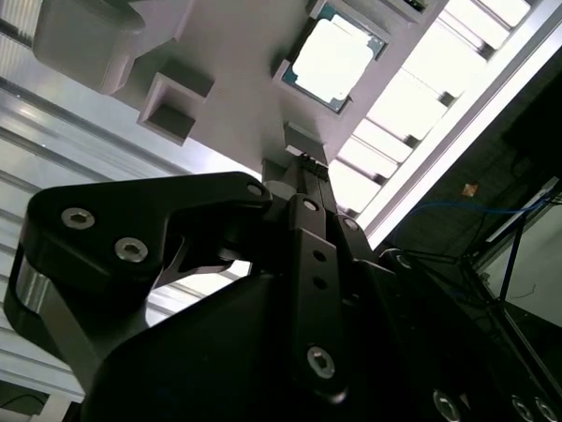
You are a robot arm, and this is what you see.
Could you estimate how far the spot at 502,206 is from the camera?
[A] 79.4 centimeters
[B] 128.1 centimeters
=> [B]
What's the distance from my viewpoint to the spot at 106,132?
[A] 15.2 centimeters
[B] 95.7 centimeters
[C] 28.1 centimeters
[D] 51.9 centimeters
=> [C]
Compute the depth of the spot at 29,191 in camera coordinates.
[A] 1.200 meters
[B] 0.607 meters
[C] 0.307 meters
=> [C]
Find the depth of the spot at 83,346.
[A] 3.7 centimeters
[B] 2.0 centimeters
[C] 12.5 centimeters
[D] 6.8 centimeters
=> [D]
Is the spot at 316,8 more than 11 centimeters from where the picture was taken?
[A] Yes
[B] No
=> [A]
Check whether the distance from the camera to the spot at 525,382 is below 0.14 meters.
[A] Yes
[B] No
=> [A]
